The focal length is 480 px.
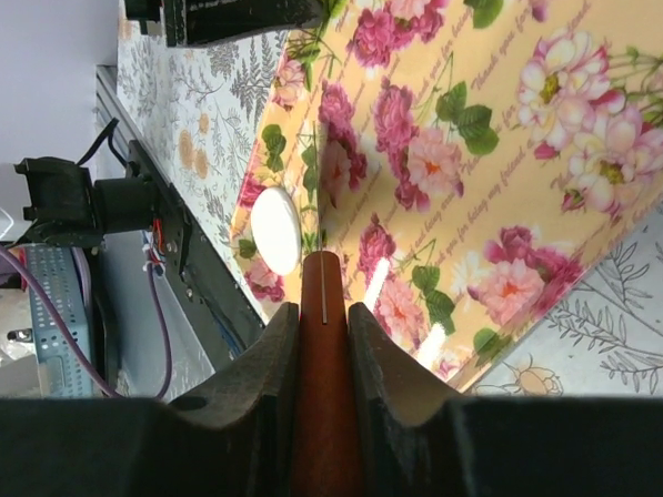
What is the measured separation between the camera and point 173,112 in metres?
0.498

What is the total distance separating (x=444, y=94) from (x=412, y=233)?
68 mm

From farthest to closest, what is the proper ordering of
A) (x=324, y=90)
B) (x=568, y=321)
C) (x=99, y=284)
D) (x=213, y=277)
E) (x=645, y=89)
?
(x=99, y=284), (x=213, y=277), (x=324, y=90), (x=568, y=321), (x=645, y=89)

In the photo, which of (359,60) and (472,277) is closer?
(472,277)

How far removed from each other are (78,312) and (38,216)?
447 millimetres

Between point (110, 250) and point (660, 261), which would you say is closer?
point (660, 261)

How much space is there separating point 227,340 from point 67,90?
1.739 feet

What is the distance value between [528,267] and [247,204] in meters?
0.229

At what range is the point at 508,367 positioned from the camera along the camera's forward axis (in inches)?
8.42

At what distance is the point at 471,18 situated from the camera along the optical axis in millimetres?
199

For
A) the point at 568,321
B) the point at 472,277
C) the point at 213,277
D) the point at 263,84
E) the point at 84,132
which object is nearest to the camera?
the point at 568,321

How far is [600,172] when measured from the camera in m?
0.168

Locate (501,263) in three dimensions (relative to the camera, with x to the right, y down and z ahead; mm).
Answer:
(72, 6, 205)

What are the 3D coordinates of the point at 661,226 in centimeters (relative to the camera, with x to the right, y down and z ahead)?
(10.9, -0.7, 15.8)

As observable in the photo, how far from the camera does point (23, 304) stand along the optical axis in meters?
0.972

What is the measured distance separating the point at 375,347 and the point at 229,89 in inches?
13.38

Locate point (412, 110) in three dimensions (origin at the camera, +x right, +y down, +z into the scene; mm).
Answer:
(39, -66, 231)

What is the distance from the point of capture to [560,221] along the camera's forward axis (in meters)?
0.181

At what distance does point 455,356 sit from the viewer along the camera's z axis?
23.2 cm

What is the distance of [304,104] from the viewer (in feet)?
0.999

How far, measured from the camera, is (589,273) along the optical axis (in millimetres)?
179

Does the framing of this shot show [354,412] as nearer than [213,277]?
Yes

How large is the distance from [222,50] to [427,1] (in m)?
0.225
